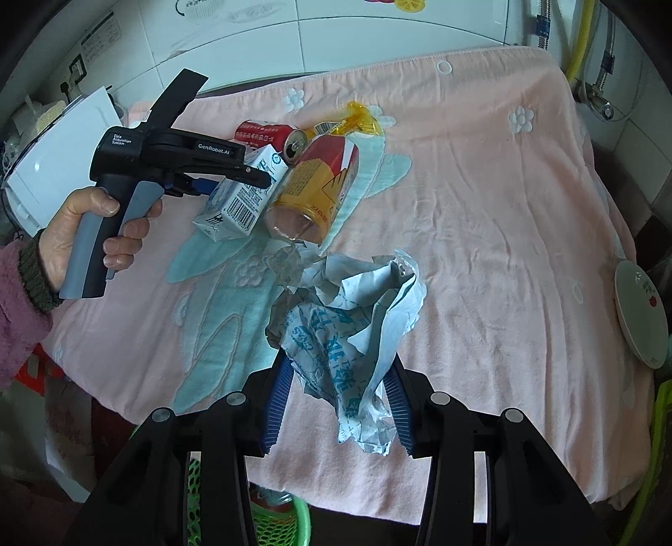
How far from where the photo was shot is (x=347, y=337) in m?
0.100

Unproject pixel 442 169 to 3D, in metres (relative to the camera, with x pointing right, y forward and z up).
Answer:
(0.158, 0.333, 0.172)

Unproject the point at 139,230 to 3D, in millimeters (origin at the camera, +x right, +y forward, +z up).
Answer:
(-158, 162, 45)

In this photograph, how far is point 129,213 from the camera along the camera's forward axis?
0.502 ft

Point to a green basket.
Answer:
(285,521)

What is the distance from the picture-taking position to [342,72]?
30.4cm

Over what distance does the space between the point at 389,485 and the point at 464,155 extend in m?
0.425

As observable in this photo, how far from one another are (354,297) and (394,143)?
36.9cm

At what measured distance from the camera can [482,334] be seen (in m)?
0.210

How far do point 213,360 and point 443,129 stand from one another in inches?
17.08

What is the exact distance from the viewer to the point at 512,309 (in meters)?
0.219

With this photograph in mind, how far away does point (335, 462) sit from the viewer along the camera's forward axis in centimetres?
16.0

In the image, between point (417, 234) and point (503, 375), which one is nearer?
point (503, 375)

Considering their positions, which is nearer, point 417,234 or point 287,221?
point 287,221

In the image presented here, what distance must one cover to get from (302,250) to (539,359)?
0.798 ft

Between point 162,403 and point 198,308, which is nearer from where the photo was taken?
point 162,403

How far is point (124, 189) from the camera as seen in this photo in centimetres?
14.4

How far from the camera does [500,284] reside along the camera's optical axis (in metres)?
0.234
